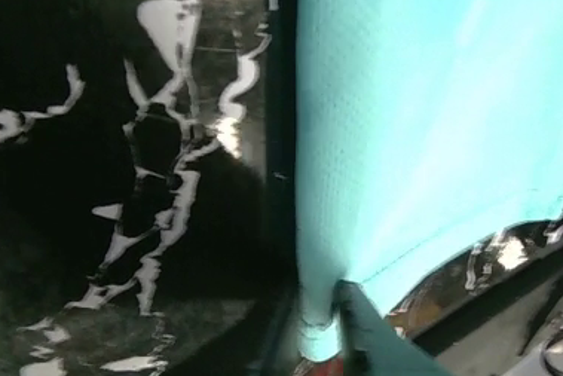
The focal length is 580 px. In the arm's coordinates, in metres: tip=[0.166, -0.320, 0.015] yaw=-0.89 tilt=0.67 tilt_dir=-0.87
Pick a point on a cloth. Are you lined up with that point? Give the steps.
Cloth: at (519, 20)
Where the gripper would land, going straight down: (303, 281)
Gap right in the image ≈ 0.057 m
Gap up in the image ≈ 0.058 m
Image right, in the arm's axes = (cos(yaw), sin(yaw)) = (cos(-0.89), sin(-0.89)) = (0.629, -0.777)
Image up, in the arm's axes = (-sin(yaw), cos(yaw)) = (0.777, 0.629)
Move = gap right × image right + gap up × image up = 0.057 × (0.629, -0.777) + 0.058 × (0.777, 0.629) = (0.081, -0.008) m
Goal = tip + move = (0.166, -0.320) + (0.081, -0.008) = (0.247, -0.328) m
Length of the move = √(0.081² + (-0.008)²) = 0.081 m
Lined up (within 0.02 m)? 0.081 ≥ 0.02, so no
